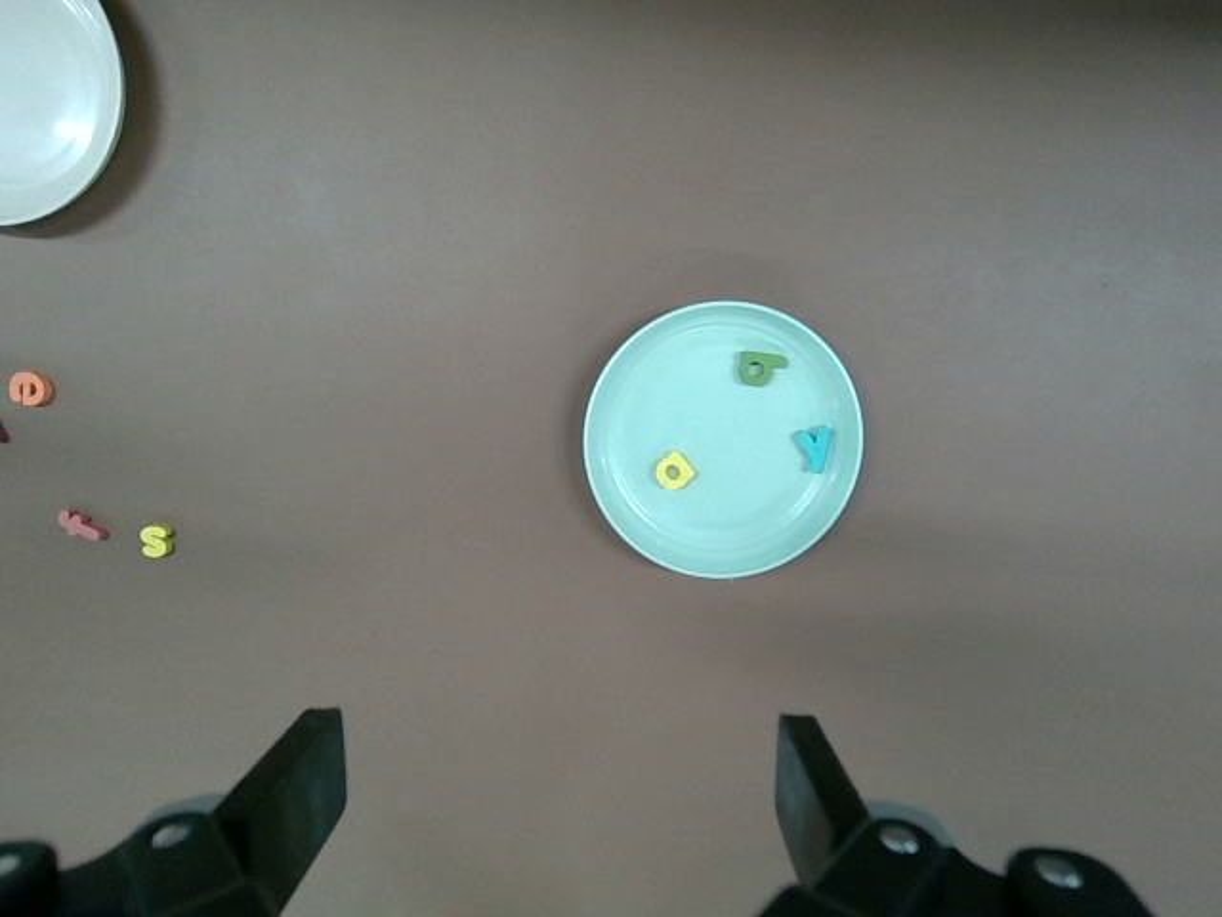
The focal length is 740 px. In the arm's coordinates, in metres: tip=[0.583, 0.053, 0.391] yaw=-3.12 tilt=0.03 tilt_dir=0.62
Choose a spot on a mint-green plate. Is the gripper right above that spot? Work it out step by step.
Mint-green plate: at (669, 396)
Spot straight below the gripper: (608, 474)
Offset right in the picture ≈ 0.045 m
Offset up in the picture ≈ 0.056 m
Picture right, in the arm's axes = (cos(yaw), sin(yaw)) = (cos(-3.12), sin(-3.12)) = (-1.000, -0.022)
Picture up, in the arm's axes = (-sin(yaw), cos(yaw)) = (0.022, -1.000)
Move = offset right · picture right + offset up · picture up = 0.045 · (-1.000, -0.022) + 0.056 · (0.022, -1.000) = (-0.044, -0.057) m
New position = tip + move = (0.583, 0.053) + (-0.044, -0.057) = (0.539, -0.004) m
Length of the move = √((-0.044)² + (-0.057)²) = 0.072 m
Lined up (within 0.02 m)? 0.072 ≥ 0.02, so no
